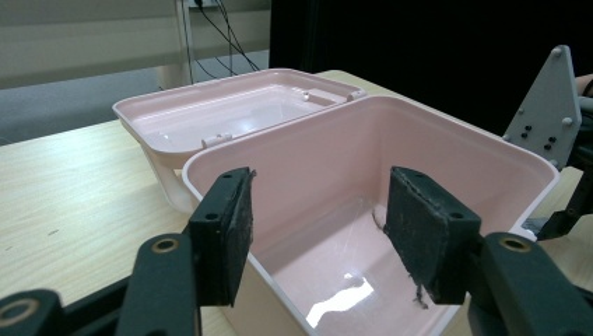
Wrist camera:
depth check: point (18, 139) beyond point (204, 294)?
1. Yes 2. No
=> 1. Yes
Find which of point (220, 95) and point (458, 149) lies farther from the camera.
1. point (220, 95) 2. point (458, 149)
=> 1. point (220, 95)
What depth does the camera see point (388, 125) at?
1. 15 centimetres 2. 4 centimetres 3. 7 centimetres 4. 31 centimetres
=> 4. 31 centimetres
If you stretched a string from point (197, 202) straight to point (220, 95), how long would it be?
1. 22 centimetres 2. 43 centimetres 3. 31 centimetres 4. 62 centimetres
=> 1. 22 centimetres
